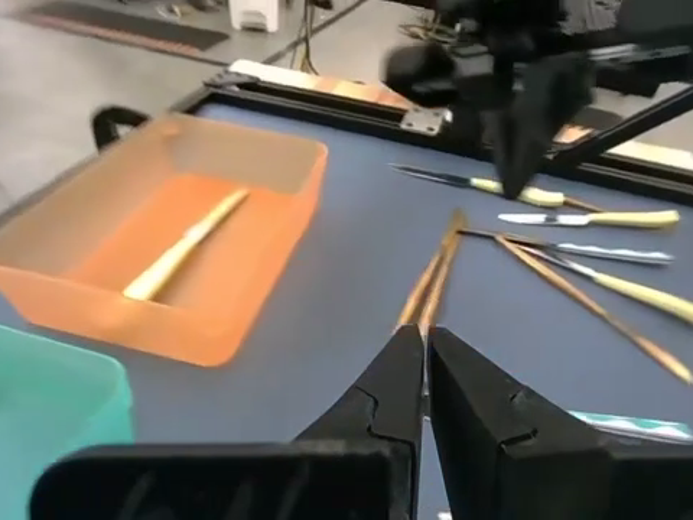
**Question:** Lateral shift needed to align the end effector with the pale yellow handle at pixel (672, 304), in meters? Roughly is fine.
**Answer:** About 0.26 meters right.

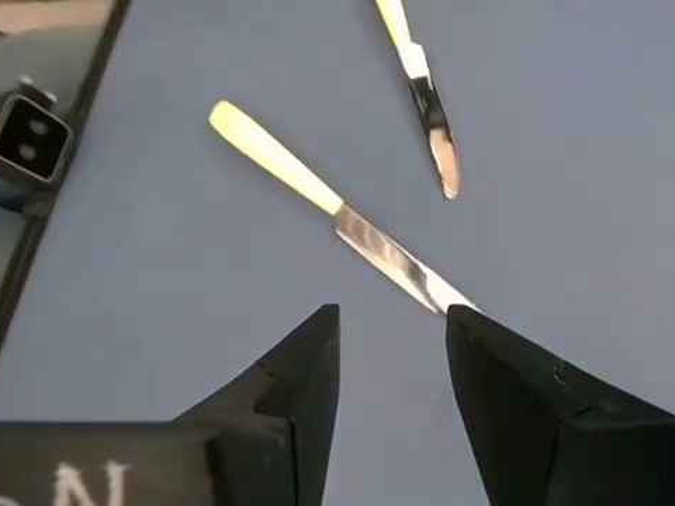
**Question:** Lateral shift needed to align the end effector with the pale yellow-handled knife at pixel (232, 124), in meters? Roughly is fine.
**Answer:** About 0.09 meters left.

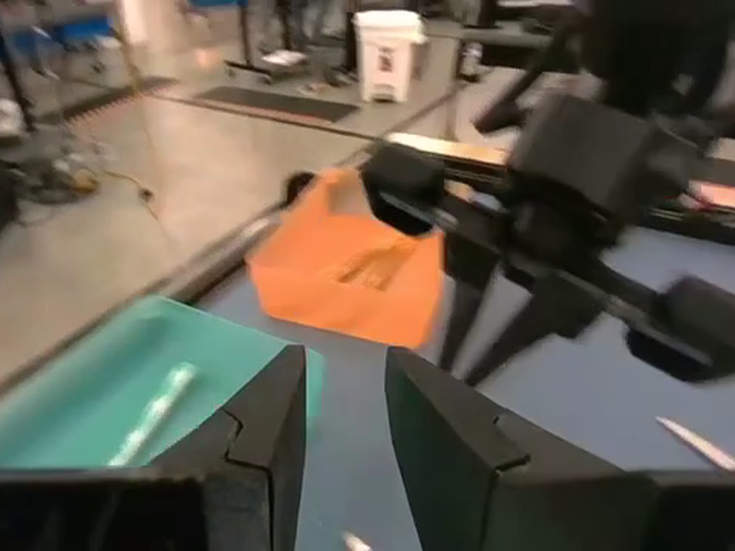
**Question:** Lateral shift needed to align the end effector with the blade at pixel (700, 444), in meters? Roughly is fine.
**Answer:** About 0.29 meters right.

